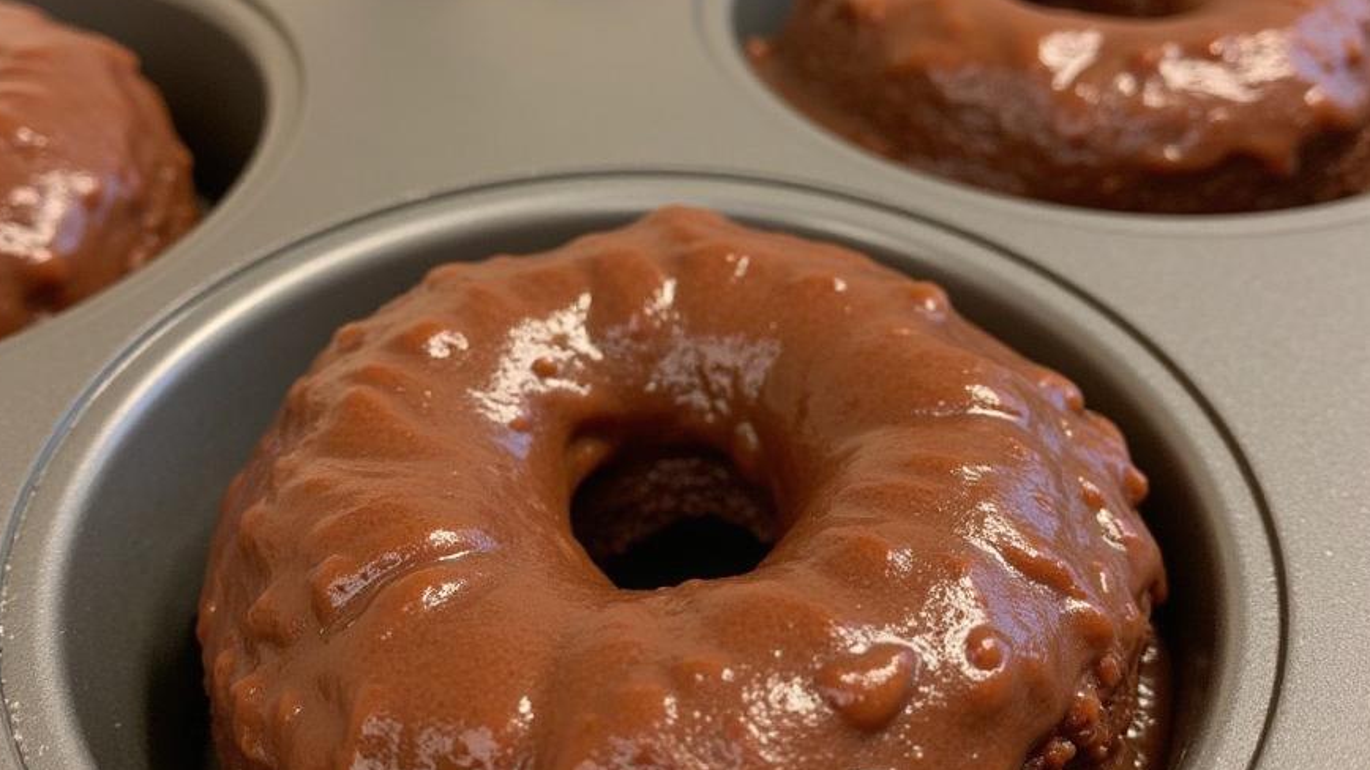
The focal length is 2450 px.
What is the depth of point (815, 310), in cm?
21.8
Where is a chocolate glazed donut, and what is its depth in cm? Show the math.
Location: (690, 701)
Opposite edges: (205, 655), (1149, 622)
Apparent size = sqrt((1149 - 205)**2 + (655 - 622)**2) = 945 px
Real size ~ 7.4 cm
Distance = focal length * real size / apparent size = 2450 * 7.4 / 945 = 19.2 cm
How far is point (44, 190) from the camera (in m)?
0.244
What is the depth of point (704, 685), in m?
0.182
